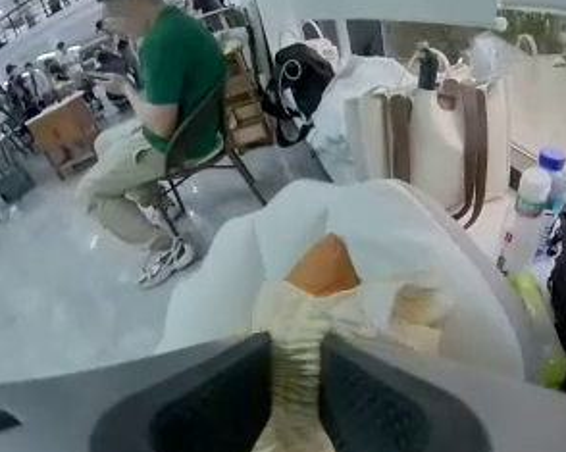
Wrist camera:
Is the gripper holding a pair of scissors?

No, it isn't.

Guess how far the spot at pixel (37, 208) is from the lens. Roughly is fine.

roughly 251 cm

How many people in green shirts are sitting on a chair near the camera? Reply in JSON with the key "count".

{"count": 1}

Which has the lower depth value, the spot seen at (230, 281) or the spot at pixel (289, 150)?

the spot seen at (230, 281)

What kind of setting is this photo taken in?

A large, busy indoor room

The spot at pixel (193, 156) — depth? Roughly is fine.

roughly 113 cm

